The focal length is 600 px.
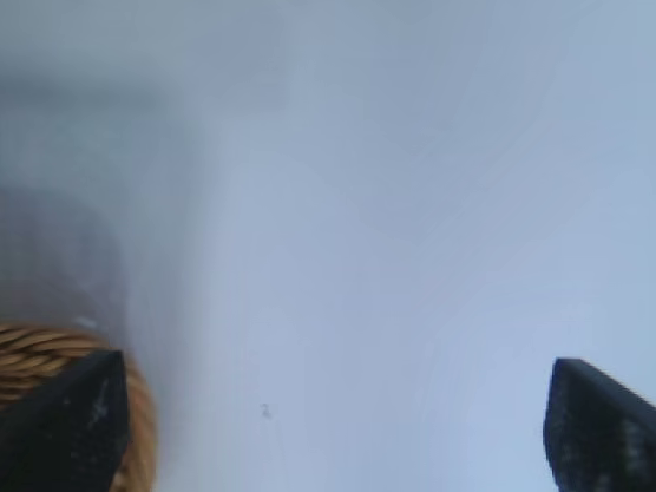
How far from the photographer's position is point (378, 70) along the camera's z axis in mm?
278

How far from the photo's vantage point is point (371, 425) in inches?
11.80

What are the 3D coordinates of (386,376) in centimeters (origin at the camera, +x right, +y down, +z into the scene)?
(2.9, 6.4, 29.7)

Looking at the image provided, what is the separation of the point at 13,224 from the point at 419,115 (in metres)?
0.19

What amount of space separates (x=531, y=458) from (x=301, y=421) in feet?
0.38

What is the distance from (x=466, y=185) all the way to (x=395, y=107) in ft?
0.16

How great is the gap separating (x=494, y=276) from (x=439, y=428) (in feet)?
0.26

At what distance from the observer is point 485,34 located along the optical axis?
0.28 m

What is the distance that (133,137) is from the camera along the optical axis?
278 millimetres

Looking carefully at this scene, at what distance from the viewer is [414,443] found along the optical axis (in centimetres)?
30.2

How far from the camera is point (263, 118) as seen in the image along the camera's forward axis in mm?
279

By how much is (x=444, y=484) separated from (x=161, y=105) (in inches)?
8.89

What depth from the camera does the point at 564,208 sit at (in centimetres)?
29.2

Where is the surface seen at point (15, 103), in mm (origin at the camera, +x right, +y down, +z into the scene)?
(-137, -63, 275)

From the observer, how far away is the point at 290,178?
283mm

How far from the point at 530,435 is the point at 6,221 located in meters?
0.27

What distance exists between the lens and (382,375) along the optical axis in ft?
0.97

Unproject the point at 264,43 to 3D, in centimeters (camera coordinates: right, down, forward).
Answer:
(-2.8, -9.1, 27.4)
